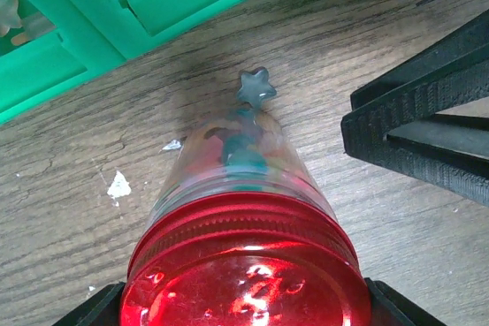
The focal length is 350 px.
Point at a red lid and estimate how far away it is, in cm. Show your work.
Pixel: (247, 292)
Endpoints: (126, 288), (366, 288)
Span in the image = 366 − 126 = 240 px
Actual span ≈ 5.5 cm
Distance from the camera = focal length × actual span ÷ span in the image = 350 × 5.5 ÷ 240 = 8.0 cm
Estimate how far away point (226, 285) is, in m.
0.08
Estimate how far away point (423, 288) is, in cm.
24.4
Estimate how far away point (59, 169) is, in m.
0.20
